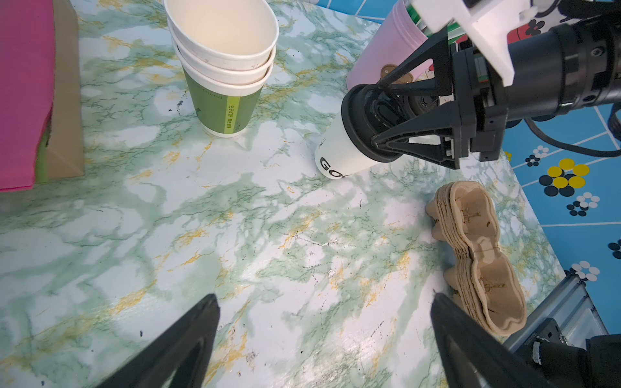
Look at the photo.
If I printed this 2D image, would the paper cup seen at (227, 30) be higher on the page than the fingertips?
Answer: yep
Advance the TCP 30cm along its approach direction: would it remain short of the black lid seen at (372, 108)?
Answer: nope
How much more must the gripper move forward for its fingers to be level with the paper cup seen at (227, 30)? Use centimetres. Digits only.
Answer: 21.0
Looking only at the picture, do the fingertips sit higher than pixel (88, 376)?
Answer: yep
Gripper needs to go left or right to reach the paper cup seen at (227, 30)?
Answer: left
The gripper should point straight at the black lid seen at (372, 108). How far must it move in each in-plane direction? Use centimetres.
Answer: 5.4 to the right, 5.0 up
